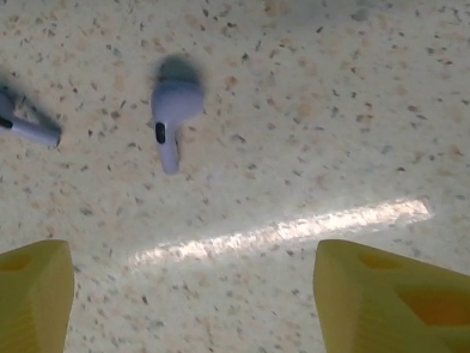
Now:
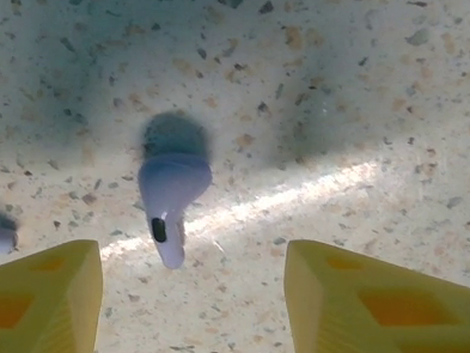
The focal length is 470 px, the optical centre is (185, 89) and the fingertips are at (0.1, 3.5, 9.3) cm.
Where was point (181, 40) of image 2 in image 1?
[191, 2]
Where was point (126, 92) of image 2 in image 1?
[150, 36]
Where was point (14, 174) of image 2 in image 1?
[66, 90]
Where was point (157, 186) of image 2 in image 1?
[162, 100]
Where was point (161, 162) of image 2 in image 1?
[168, 85]
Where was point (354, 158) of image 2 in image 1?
[311, 104]
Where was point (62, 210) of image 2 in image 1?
[95, 122]
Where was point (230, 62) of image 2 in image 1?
[224, 21]
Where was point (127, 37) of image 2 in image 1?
out of view
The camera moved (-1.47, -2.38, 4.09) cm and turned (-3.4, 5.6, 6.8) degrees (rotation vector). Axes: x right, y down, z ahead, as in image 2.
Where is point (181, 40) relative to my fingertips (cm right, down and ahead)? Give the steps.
Same point in image 1: (191, 2)
Lens distortion: small
With the camera's turn undone = (191, 2) rotated by (3.4, -5.6, -6.8) degrees = (133, -25)
Shift in y = -25 - 40 = -65 px
Pixels from centre = -25 - 89 = -114 px
Depth = (focal length * move down - pixels from centre * move ahead) / shift = (470 * (-2.38) - (-114) * 4.09) / (-65) = (-1118.6 - (-466.26)) / (-65) = -652.34 / (-65) = 10.0 cm
Right of the camera = (x - centre x) * depth / focal length = (181 - 185) * 10.0 / 470 = -0.1 cm
Down from the camera = (y - centre y) * depth / focal length = (40 - 89) * 10.0 / 470 = -1.0 cm
Offset = (right, down, depth) - fingertips = (-0.1, -1.0, 10.0) - (0.1, 3.5, 9.3) = (-0.2, -4.5, 0.7) cm
Is that point where the fingertips would close? no
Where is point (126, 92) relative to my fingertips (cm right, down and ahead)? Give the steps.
Same point in image 1: (150, 36)
Lens distortion: small
With the camera's turn undone = (150, 36) rotated by (3.4, -5.6, -6.8) degrees = (95, 14)
Shift in y = 14 - 92 = -78 px
Pixels from centre = 14 - 89 = -75 px
Depth = (focal length * move down - pixels from centre * move ahead) / shift = (470 * (-2.38) - (-75) * 4.09) / (-78) = (-1118.6 - (-306.75)) / (-78) = -811.85 / (-78) = 10.4 cm
Right of the camera = (x - centre x) * depth / focal length = (126 - 185) * 10.4 / 470 = -1.3 cm
Down from the camera = (y - centre y) * depth / focal length = (92 - 89) * 10.4 / 470 = 0.1 cm
Offset = (right, down, depth) - fingertips = (-1.3, 0.1, 10.4) - (0.1, 3.5, 9.3) = (-1.4, -3.4, 1.1) cm
Is that point where the fingertips would close? no
